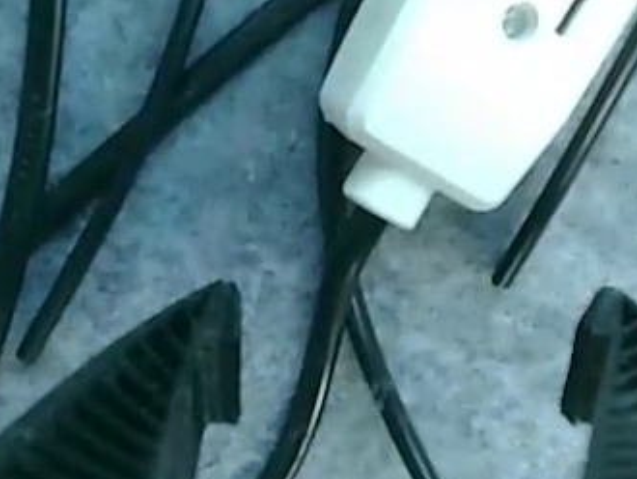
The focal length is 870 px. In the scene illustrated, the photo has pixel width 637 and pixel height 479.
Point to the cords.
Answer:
(33, 134)

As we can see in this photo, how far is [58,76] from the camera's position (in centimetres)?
12.7

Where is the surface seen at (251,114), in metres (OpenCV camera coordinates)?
(-0.010, -0.019, 0.131)

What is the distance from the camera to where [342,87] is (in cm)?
11.5

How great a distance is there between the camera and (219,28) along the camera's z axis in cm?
12.9

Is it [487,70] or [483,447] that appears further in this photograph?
[483,447]

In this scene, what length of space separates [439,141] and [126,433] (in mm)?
52

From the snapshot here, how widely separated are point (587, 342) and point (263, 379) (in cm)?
5.0

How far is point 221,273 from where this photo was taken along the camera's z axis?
0.135m

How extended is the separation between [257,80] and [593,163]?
54 millimetres

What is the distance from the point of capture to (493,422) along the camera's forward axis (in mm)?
142

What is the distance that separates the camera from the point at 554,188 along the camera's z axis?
0.425ft

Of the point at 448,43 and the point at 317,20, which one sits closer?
the point at 448,43

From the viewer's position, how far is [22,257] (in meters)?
0.129

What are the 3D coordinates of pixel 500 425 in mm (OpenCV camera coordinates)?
(29, 29, 142)

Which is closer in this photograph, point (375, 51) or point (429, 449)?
point (375, 51)

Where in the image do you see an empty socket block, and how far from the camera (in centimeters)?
[497, 37], 11.0 centimeters

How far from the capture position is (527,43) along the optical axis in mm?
112

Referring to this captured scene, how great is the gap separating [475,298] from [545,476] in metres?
0.031
